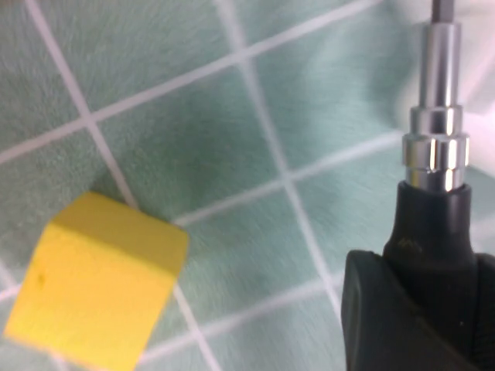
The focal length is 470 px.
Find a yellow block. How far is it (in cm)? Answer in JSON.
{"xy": [97, 290], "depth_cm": 11.9}
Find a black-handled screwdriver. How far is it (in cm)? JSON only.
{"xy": [435, 186], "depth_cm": 10.1}
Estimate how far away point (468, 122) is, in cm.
12.9
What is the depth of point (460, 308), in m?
0.100
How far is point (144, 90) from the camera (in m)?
0.139
